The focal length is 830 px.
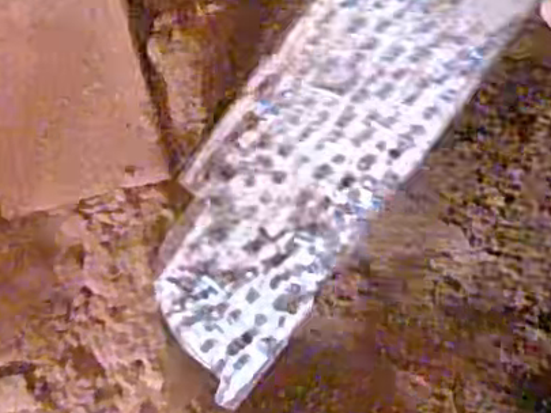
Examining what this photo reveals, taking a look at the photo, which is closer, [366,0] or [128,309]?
[366,0]

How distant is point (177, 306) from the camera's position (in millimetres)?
523

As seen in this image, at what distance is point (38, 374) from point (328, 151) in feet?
0.86

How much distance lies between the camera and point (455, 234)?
591mm

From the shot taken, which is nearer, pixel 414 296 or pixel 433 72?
pixel 433 72

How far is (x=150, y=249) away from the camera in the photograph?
540 millimetres

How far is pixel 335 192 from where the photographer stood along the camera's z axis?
1.666 ft

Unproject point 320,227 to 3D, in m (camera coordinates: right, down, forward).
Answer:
(0.027, 0.013, 0.512)

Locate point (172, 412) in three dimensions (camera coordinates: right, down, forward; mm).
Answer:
(-70, 140, 570)

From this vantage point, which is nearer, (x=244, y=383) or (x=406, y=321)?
(x=244, y=383)

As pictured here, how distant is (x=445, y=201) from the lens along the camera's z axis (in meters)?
0.59

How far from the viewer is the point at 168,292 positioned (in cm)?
52.3

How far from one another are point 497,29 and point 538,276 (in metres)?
0.18

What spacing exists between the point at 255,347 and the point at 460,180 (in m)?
0.19

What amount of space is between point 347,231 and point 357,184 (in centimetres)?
3.0

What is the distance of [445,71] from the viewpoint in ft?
1.63

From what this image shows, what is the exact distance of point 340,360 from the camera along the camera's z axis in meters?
0.59

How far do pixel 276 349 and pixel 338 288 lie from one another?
93 millimetres

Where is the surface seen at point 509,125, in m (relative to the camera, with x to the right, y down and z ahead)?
(0.161, -0.056, 0.579)

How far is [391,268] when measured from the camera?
59.8cm

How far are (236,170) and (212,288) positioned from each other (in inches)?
2.98
